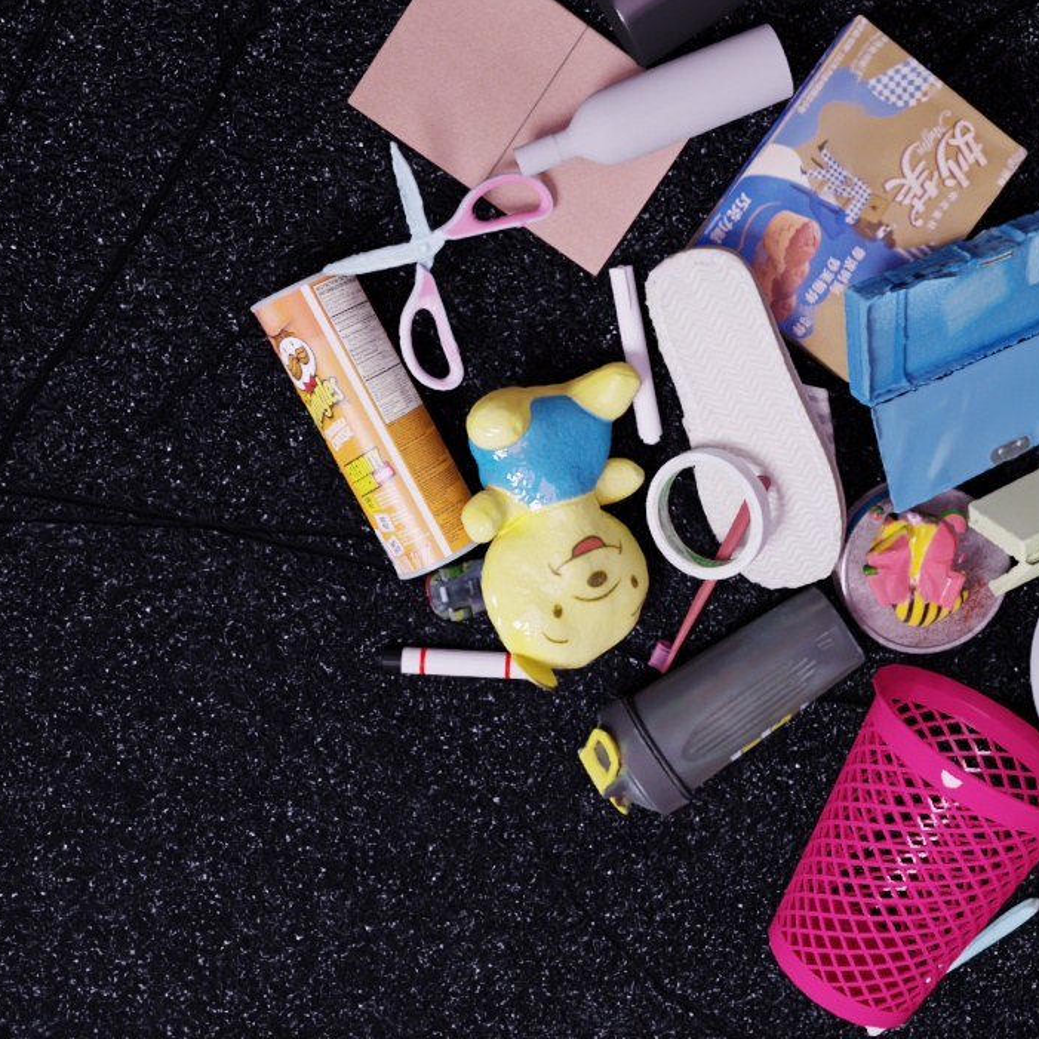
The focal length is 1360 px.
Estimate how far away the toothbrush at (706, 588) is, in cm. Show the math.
Opposite edges: (769, 477), (655, 670)
Physical size across the view ≈ 16.7 cm
Apparent size = √((769 − 655)² + (670 − 477)²) = 224 px
Distance = focal length × physical size ÷ apparent size = 1360 × 16.7 ÷ 224 = 101.4 cm
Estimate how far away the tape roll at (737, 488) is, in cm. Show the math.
Opposite edges: (707, 447), (707, 580)
Physical size across the view ≈ 9.5 cm
Apparent size = 580 − 447 = 133 px
Distance = focal length × physical size ÷ apparent size = 1360 × 9.5 ÷ 133 = 97.1 cm
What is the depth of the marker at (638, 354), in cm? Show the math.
Opposite edges: (620, 266), (652, 445)
Physical size across the view ≈ 13.4 cm
Apparent size = √((652 − 620)² + (445 − 266)²) = 182 px
Distance = focal length × physical size ÷ apparent size = 1360 × 13.4 ÷ 182 = 100.1 cm
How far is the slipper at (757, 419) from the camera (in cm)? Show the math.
Opposite edges: (742, 259), (748, 581)
Physical size across the view ≈ 23.2 cm
Apparent size = √((748 − 742)² + (581 − 259)²) = 322 px
Distance = focal length × physical size ÷ apparent size = 1360 × 23.2 ÷ 322 = 98.0 cm
